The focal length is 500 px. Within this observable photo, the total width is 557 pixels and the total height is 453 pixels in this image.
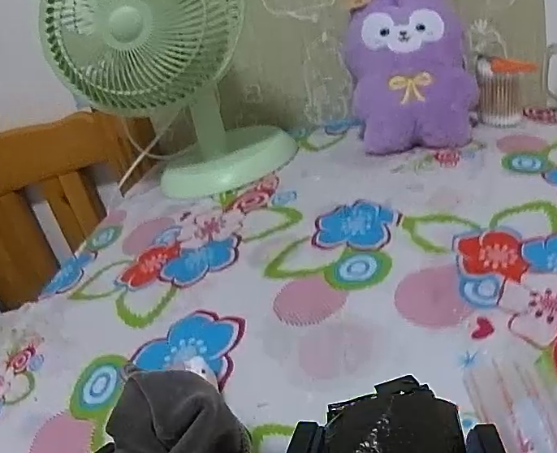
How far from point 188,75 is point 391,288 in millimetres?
295

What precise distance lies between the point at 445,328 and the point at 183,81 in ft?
1.142

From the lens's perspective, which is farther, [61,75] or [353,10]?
[353,10]

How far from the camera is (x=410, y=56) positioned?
50.7 centimetres

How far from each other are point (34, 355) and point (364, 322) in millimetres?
280

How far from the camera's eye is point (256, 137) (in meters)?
0.627

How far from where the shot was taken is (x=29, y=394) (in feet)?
1.123

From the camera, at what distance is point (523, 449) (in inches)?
7.07

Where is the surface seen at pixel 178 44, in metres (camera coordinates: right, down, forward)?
(-0.101, -0.173, 0.449)

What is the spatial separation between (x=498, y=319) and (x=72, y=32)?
46.5 cm

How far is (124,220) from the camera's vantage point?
1.875 ft

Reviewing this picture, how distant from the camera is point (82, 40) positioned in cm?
45.3

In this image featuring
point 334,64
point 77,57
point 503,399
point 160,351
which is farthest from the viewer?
point 334,64

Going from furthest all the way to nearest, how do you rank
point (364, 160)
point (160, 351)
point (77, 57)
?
point (364, 160)
point (77, 57)
point (160, 351)

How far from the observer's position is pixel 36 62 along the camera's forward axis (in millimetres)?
721

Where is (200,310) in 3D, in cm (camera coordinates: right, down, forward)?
(-6.0, 6.1, 37.3)

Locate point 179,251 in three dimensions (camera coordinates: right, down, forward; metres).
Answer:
(-0.093, 0.021, 0.465)

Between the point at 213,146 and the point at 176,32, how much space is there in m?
0.182

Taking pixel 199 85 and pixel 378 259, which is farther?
pixel 199 85

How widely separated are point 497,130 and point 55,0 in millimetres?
509

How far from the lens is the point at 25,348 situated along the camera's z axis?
39.5 centimetres

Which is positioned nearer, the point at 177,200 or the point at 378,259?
the point at 378,259

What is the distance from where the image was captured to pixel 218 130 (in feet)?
1.958
